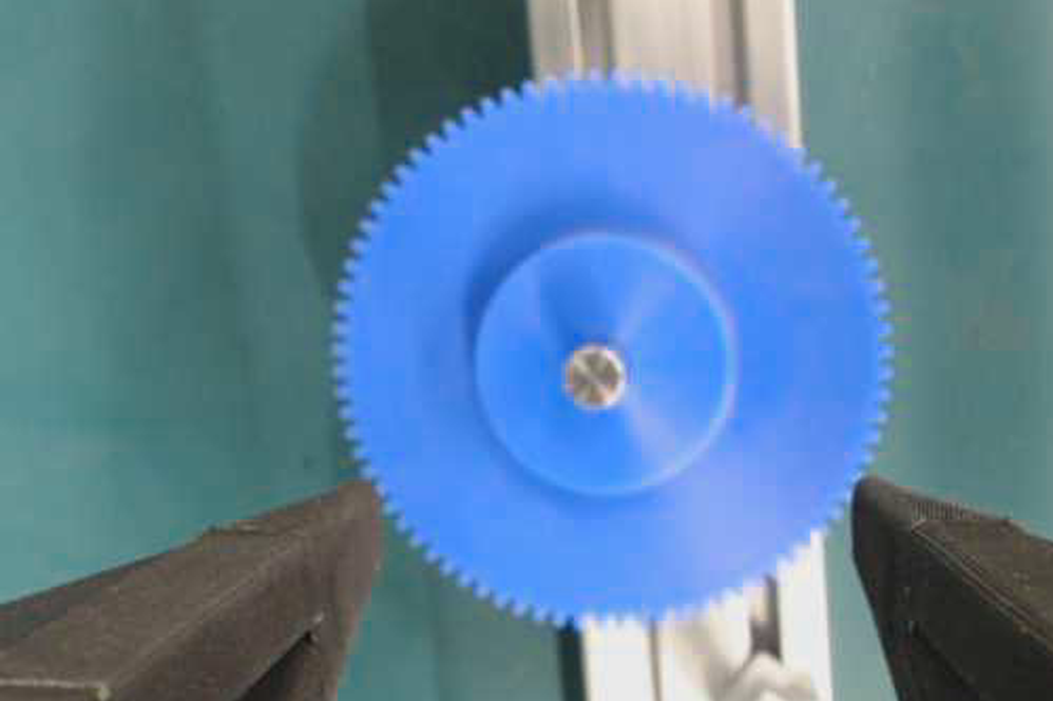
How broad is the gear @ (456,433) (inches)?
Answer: approx. 4.9 in
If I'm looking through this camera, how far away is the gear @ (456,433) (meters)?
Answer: approx. 0.305 m
